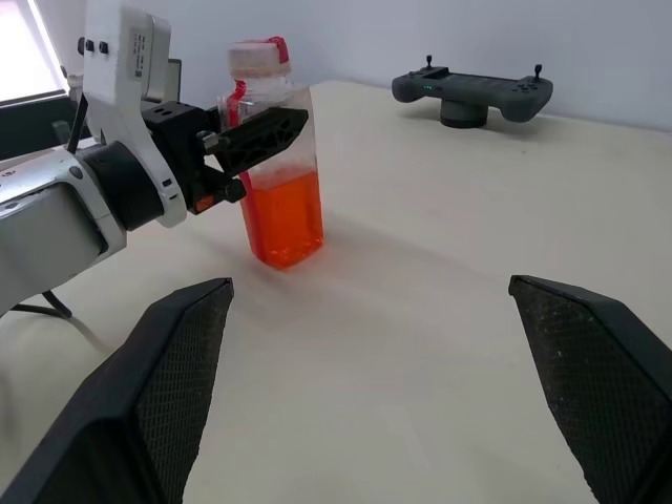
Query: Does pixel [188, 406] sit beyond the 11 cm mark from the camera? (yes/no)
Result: no
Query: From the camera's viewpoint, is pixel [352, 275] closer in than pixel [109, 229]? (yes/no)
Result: no
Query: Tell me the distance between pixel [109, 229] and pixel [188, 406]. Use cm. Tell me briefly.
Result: Close to 17.8 cm.
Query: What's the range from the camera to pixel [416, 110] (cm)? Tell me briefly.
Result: Around 63.8 cm.
